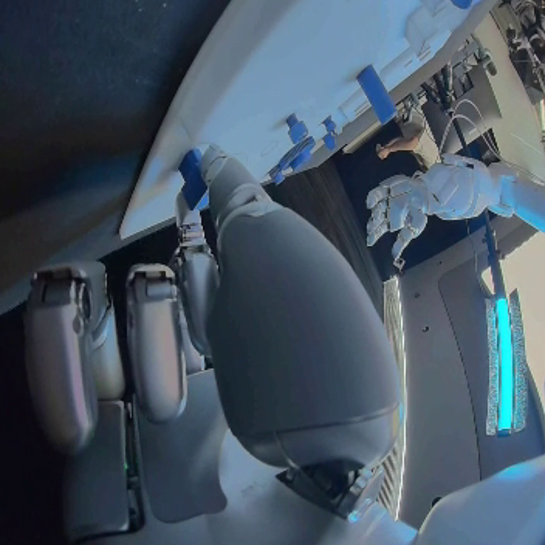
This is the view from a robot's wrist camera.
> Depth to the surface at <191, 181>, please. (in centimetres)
Estimated at 10.9 cm.
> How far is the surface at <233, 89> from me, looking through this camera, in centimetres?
The depth is 6.6 cm.
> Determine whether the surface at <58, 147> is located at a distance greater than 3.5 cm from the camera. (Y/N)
Y
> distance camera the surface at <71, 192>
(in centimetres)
I'd say 7.0 cm.
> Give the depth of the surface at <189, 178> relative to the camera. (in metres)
Around 0.108 m.
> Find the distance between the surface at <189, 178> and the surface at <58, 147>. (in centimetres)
Roughly 7.2 cm in a straight line.
